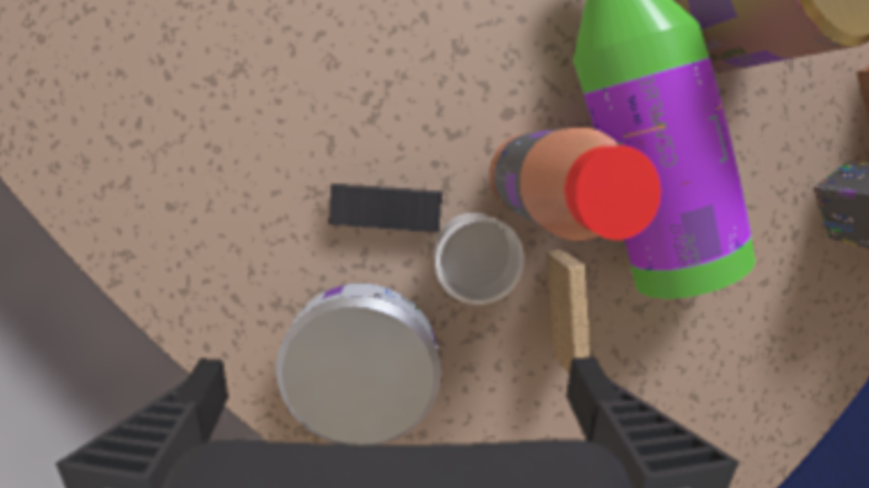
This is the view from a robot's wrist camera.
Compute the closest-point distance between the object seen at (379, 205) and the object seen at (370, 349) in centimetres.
3.2
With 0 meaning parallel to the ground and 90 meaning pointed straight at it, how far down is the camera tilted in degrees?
80
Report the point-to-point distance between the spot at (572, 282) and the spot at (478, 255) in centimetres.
5.6
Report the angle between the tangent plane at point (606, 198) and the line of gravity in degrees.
90
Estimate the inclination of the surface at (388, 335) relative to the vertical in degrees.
90
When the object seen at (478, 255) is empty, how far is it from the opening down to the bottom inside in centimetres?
2.2
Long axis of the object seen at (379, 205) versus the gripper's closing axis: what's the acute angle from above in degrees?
4
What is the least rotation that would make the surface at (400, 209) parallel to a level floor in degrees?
0
